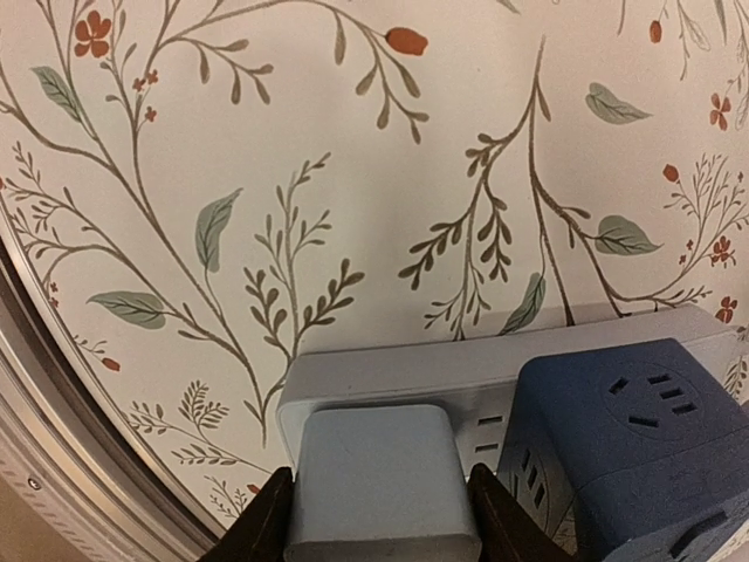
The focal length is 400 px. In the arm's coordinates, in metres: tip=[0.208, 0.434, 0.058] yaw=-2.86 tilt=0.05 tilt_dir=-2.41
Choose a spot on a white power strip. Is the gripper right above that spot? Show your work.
White power strip: pixel (469, 369)
Spot straight below the gripper: (373, 374)
Gap right in the picture ≈ 0.028 m
Gap up in the picture ≈ 0.014 m
Picture right, in the arm's axes = (cos(yaw), sin(yaw)) = (cos(-2.86), sin(-2.86)) = (-0.961, -0.278)
Picture up, in the arm's axes = (-sin(yaw), cos(yaw)) = (0.278, -0.961)
Move = gap right × picture right + gap up × picture up = 0.028 × (-0.961, -0.278) + 0.014 × (0.278, -0.961) = (-0.023, -0.021) m
Goal = tip + move = (0.208, 0.434) + (-0.023, -0.021) = (0.185, 0.413) m
Distance to move = √((-0.023)² + (-0.021)²) = 0.031 m
Lined up (within 0.02 m)? 0.031 ≥ 0.02, so no
